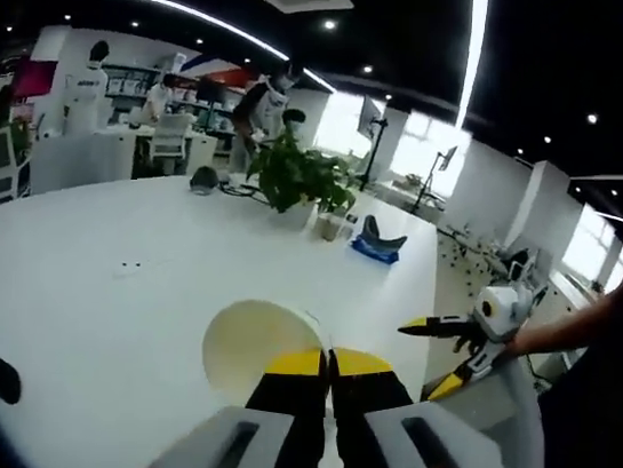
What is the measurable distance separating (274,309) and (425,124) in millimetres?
5843

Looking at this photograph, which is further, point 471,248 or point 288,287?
point 471,248

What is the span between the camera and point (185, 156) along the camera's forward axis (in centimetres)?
267.6

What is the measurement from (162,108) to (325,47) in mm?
3091

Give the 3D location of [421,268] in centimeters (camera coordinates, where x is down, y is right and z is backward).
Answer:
(13.5, 42.7, -87.1)

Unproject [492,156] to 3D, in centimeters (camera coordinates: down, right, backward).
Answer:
(-173.1, 394.6, -403.4)

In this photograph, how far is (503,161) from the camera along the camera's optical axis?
3.905 m

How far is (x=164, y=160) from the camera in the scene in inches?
98.91

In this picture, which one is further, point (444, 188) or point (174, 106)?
point (444, 188)

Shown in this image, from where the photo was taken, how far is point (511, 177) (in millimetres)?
3842

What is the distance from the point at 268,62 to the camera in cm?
476.4

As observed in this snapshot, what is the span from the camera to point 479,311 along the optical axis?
0.926 ft

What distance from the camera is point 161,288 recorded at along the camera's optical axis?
399 mm

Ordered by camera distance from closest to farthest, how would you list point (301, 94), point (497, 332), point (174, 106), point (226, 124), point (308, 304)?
point (497, 332) → point (308, 304) → point (174, 106) → point (226, 124) → point (301, 94)

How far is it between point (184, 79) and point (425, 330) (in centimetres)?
555.6

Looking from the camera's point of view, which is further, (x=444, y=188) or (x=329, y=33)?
(x=444, y=188)

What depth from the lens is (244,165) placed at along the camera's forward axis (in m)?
1.503

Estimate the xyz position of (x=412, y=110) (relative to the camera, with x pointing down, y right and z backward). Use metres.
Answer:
(-2.905, 2.315, -4.785)

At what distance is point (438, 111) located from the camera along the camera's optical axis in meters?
4.438

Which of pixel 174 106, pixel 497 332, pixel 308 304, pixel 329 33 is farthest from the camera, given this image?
pixel 174 106

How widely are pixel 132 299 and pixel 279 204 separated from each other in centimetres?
57.2

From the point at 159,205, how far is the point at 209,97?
3726mm

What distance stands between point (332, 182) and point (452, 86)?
4270 millimetres
